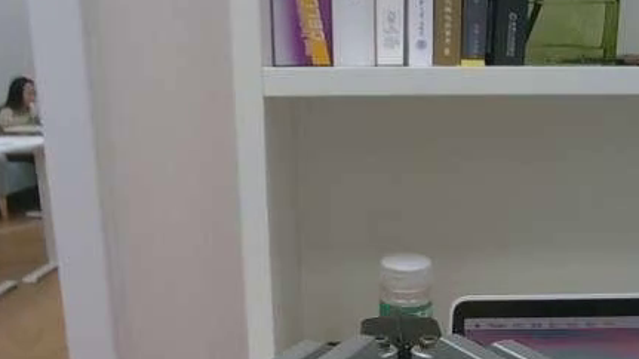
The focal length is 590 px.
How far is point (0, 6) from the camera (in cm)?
491.1
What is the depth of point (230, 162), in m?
0.635
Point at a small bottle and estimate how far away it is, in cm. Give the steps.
Pixel: (404, 273)
Edge pixels: (381, 285), (430, 285)
Span in the image = 430 - 381 = 49 px
Real span: about 3.7 cm
Distance = focal length * real span / span in the image = 590 * 3.7 / 49 = 44.6 cm
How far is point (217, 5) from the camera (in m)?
0.601
